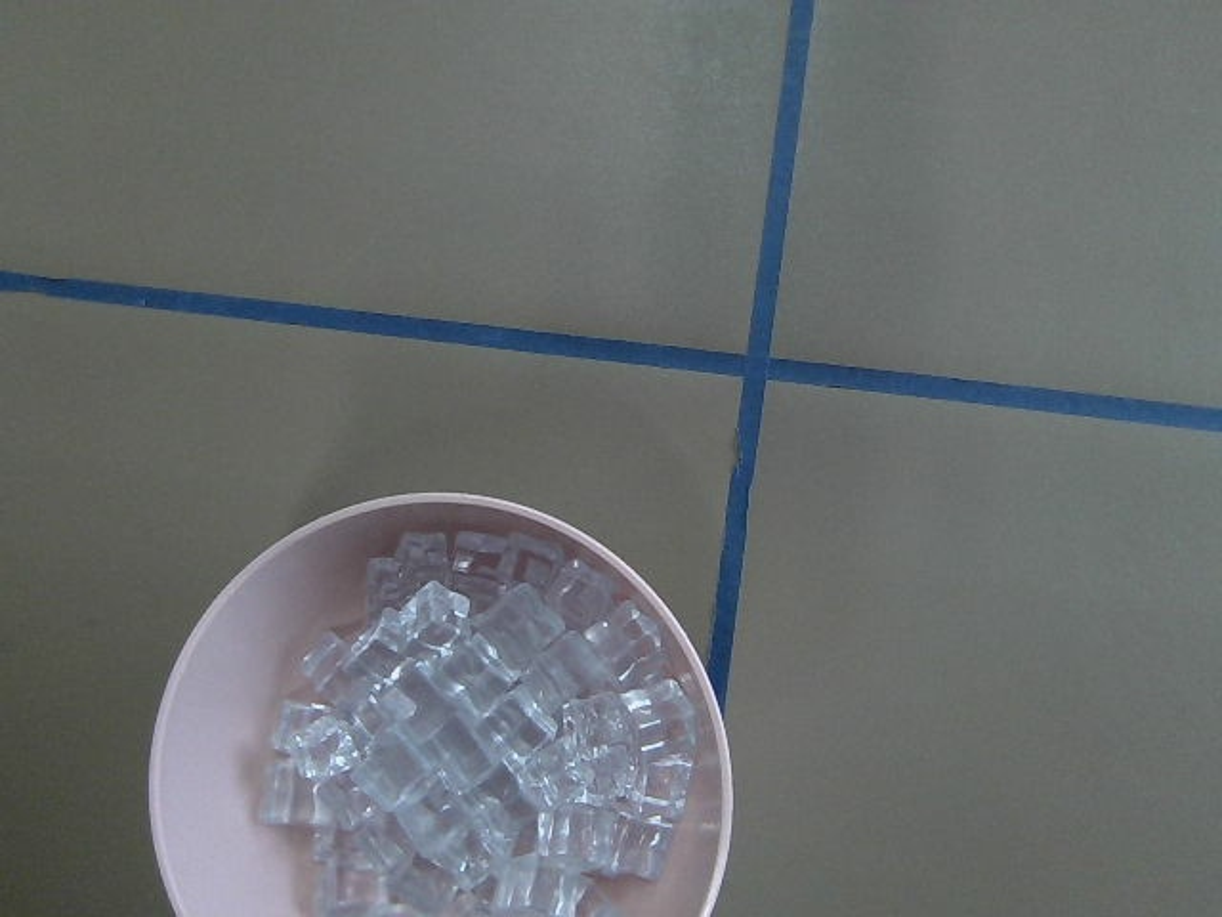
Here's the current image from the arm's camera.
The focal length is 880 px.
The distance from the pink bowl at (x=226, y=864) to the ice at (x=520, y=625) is 14.1 cm.
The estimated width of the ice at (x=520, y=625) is 2.5 cm.
